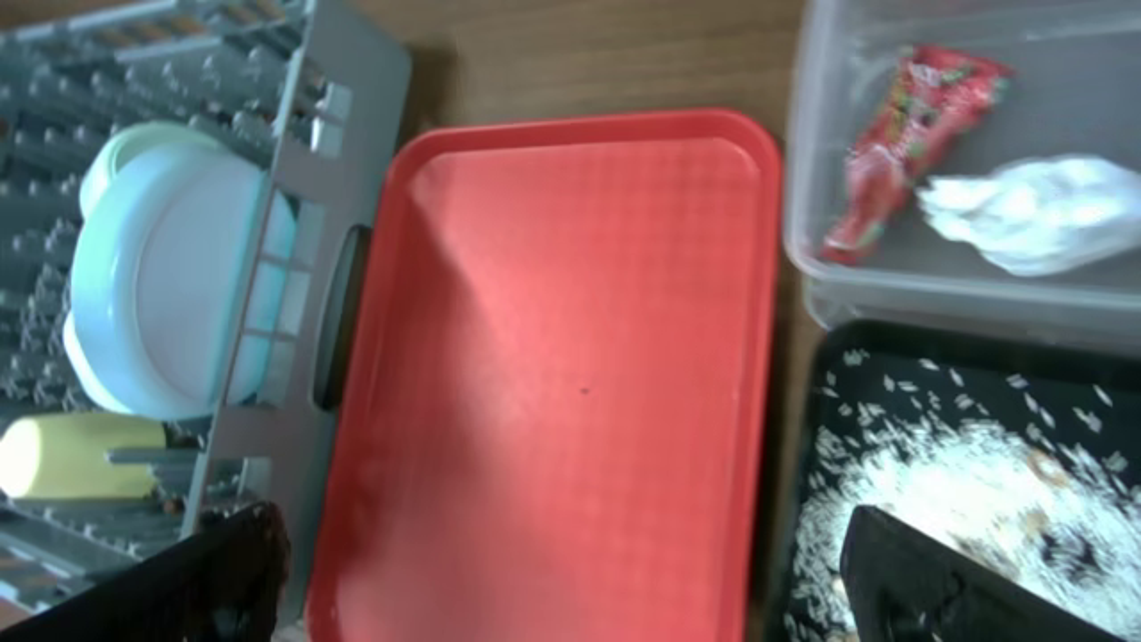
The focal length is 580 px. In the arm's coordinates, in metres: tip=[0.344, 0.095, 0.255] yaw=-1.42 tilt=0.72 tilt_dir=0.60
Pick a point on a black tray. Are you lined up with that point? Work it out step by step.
Black tray: at (1059, 371)
Going straight down, the gripper lands at: (726, 470)
Offset right in the image ≈ 0.161 m
Offset up in the image ≈ 0.050 m
Image right, in the arm's axes = (cos(yaw), sin(yaw)) = (cos(-1.42), sin(-1.42)) = (0.150, -0.989)
Image up, in the arm's axes = (-sin(yaw), cos(yaw)) = (0.989, 0.150)
Move = offset right × image right + offset up × image up = 0.161 × (0.150, -0.989) + 0.050 × (0.989, 0.150) = (0.074, -0.152) m
Goal = tip + move = (0.344, 0.095) + (0.074, -0.152) = (0.418, -0.057) m
Length of the move = √(0.074² + (-0.152)²) = 0.169 m
Lined up (within 0.02 m)? 0.169 ≥ 0.02, so no
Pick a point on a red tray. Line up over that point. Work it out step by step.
Red tray: at (541, 491)
Going straight down, the gripper lands at: (726, 470)
Offset right in the image ≈ -0.118 m
Offset up in the image ≈ -0.016 m
Image right, in the arm's axes = (cos(yaw), sin(yaw)) = (cos(-1.42), sin(-1.42)) = (0.150, -0.989)
Image up, in the arm's axes = (-sin(yaw), cos(yaw)) = (0.989, 0.150)
Move = offset right × image right + offset up × image up = -0.118 × (0.150, -0.989) + (-0.016) × (0.989, 0.150) = (-0.034, 0.114) m
Goal = tip + move = (0.344, 0.095) + (-0.034, 0.114) = (0.310, 0.209) m
Length of the move = √((-0.034)² + 0.114²) = 0.119 m
Lined up before the move (within 0.02 m)? 0.119 ≥ 0.02, so no
